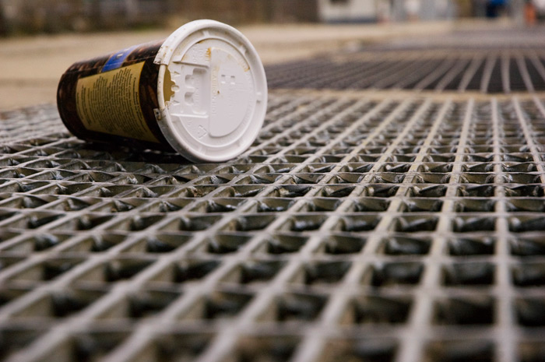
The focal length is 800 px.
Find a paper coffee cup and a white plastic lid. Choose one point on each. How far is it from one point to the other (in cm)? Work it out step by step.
Paper coffee cup: at (170, 93), depth ≈ 45.7 cm
White plastic lid: at (209, 92), depth ≈ 47.5 cm
Offset across the image ≈ 2.1 cm
Depth offset = 47.5 − 45.7 = 1.8 cm
Total distance = √(offset across the image² + depth offset²) = √(2.1² + 1.8²) = 2.8 cm
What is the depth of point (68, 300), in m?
0.331
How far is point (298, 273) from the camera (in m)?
0.343
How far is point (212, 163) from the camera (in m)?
0.486
